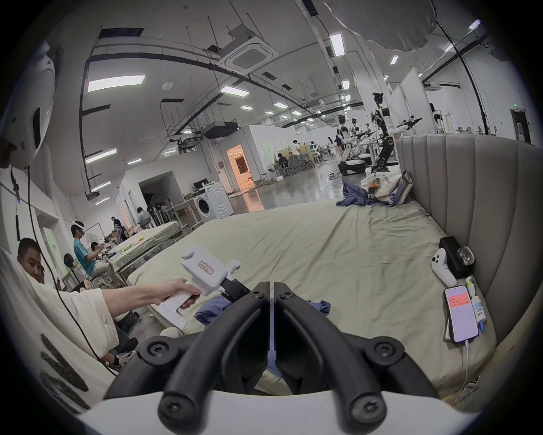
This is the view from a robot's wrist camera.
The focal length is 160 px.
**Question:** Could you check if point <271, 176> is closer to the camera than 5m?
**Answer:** No

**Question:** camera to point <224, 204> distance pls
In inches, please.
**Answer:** 145.1in

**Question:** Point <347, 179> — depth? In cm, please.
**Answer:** 347.1cm

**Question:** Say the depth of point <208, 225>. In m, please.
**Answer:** 1.669m

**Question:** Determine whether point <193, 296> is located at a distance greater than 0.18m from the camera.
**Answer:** Yes

